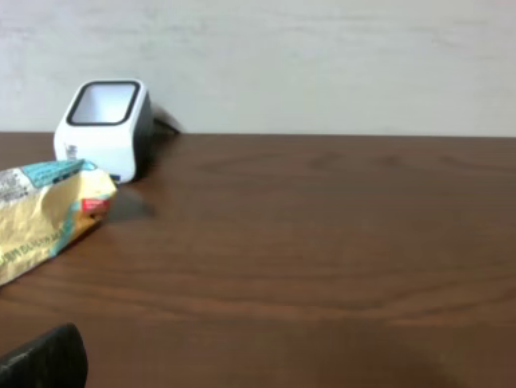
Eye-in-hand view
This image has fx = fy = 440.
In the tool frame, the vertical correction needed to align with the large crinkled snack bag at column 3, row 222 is 87 mm down.
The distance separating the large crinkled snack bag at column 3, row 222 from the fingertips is 346 mm.
